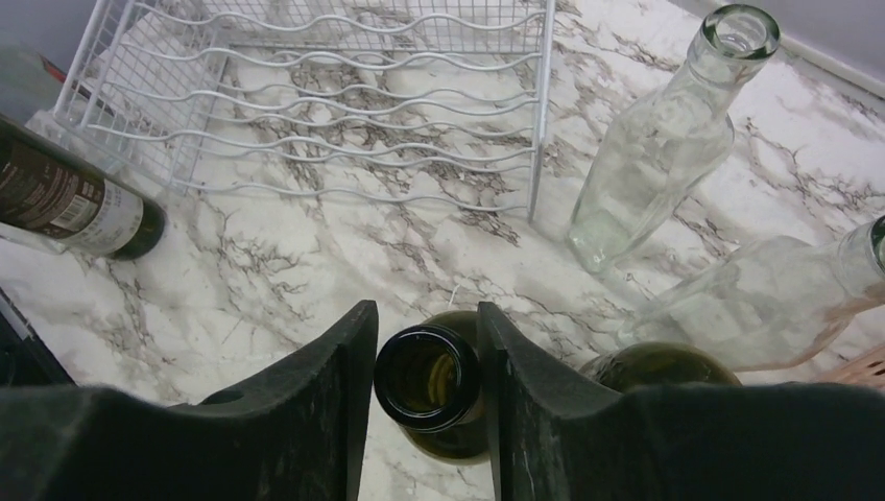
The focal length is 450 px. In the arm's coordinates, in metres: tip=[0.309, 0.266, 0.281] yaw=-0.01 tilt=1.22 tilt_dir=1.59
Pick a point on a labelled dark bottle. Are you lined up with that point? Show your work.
Labelled dark bottle: pixel (66, 203)
Going straight down, the gripper lands at: (467, 375)
Offset right in the image ≈ -0.316 m
Offset up in the image ≈ 0.129 m
Image right, in the arm's axes = (cos(yaw), sin(yaw)) = (cos(-0.01), sin(-0.01)) = (1.000, -0.010)
Image up, in the arm's axes = (-sin(yaw), cos(yaw)) = (0.010, 1.000)
Move = offset right × image right + offset up × image up = -0.316 × (1.000, -0.010) + 0.129 × (0.010, 1.000) = (-0.315, 0.132) m
New position = tip + move = (0.309, 0.266) + (-0.315, 0.132) = (-0.006, 0.398) m
Distance to move = √((-0.315)² + 0.132²) = 0.342 m
Lined up (within 0.02 m)? 0.342 ≥ 0.02, so no
